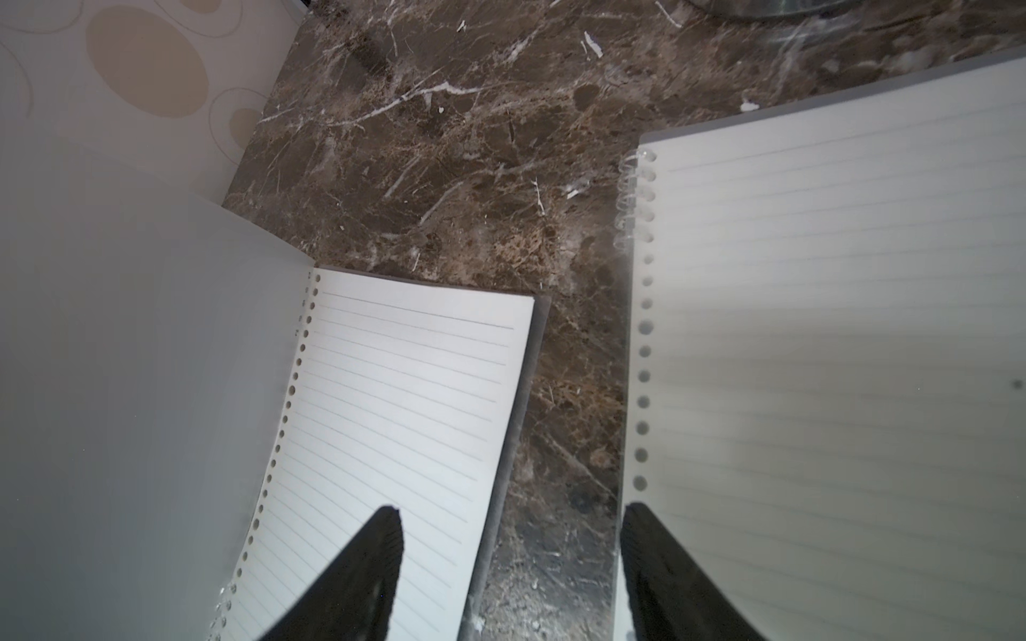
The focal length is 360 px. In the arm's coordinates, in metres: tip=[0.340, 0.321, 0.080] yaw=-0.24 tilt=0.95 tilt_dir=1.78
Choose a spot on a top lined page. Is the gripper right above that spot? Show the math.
Top lined page: at (828, 397)
Where the gripper would land: (593, 502)
Error right in the image ~ 0.082 m
Error up in the image ~ 0.034 m
Image right, in the arm's axes = (cos(yaw), sin(yaw)) = (cos(-0.24), sin(-0.24)) = (0.971, -0.238)
Image up, in the arm's axes = (-sin(yaw), cos(yaw)) = (0.238, 0.971)
Move = error right * image right + error up * image up = 0.082 * (0.971, -0.238) + 0.034 * (0.238, 0.971) = (0.088, 0.013) m
New position = tip + move = (0.340, 0.321) + (0.088, 0.013) = (0.428, 0.334) m
Distance to move = sqrt(0.088**2 + 0.013**2) = 0.089 m
Lined up (within 0.02 m)? 0.089 >= 0.02, so no
